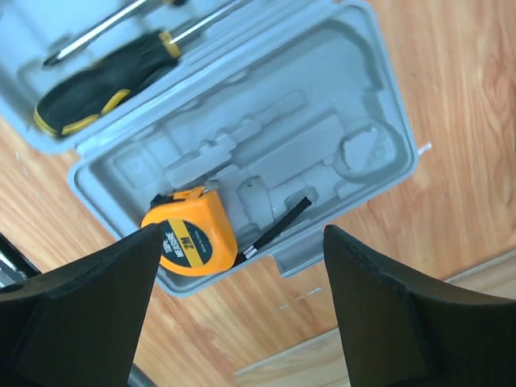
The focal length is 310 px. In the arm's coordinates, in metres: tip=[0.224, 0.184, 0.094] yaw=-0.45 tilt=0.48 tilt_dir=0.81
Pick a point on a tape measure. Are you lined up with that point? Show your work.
Tape measure: pixel (199, 242)
Where the gripper would land: (230, 183)
Error right in the picture ≈ -0.022 m
Error up in the picture ≈ -0.032 m
Picture right, in the arm's axes = (cos(yaw), sin(yaw)) = (cos(-0.45), sin(-0.45)) = (0.900, -0.435)
Picture up, in the arm's axes = (-sin(yaw), cos(yaw)) = (0.435, 0.900)
Move = error right * picture right + error up * picture up = -0.022 * (0.900, -0.435) + (-0.032) * (0.435, 0.900) = (-0.034, -0.019) m
Goal = tip + move = (0.224, 0.184) + (-0.034, -0.019) = (0.190, 0.165) m
Length of the move = sqrt((-0.034)^2 + (-0.019)^2) = 0.039 m
Lined up (within 0.02 m)? 0.039 >= 0.02, so no
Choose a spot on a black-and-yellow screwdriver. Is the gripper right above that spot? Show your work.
Black-and-yellow screwdriver: pixel (99, 88)
Where the gripper would land: (230, 183)
Error right in the picture ≈ -0.068 m
Error up in the picture ≈ 0.061 m
Picture right, in the arm's axes = (cos(yaw), sin(yaw)) = (cos(-0.45), sin(-0.45)) = (0.900, -0.435)
Picture up, in the arm's axes = (-sin(yaw), cos(yaw)) = (0.435, 0.900)
Move = error right * picture right + error up * picture up = -0.068 * (0.900, -0.435) + 0.061 * (0.435, 0.900) = (-0.035, 0.084) m
Goal = tip + move = (0.224, 0.184) + (-0.035, 0.084) = (0.189, 0.268) m
Length of the move = sqrt((-0.035)^2 + 0.084^2) = 0.091 m
Lined up (within 0.02 m)? 0.091 >= 0.02, so no
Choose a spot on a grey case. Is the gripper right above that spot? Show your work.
Grey case: pixel (280, 109)
Where the gripper would land: (230, 183)
Error right in the picture ≈ 0.032 m
Error up in the picture ≈ 0.046 m
Picture right, in the arm's axes = (cos(yaw), sin(yaw)) = (cos(-0.45), sin(-0.45)) = (0.900, -0.435)
Picture up, in the arm's axes = (-sin(yaw), cos(yaw)) = (0.435, 0.900)
Move = error right * picture right + error up * picture up = 0.032 * (0.900, -0.435) + 0.046 * (0.435, 0.900) = (0.049, 0.027) m
Goal = tip + move = (0.224, 0.184) + (0.049, 0.027) = (0.273, 0.211) m
Length of the move = sqrt(0.049^2 + 0.027^2) = 0.056 m
Lined up (within 0.02 m)? 0.056 >= 0.02, so no
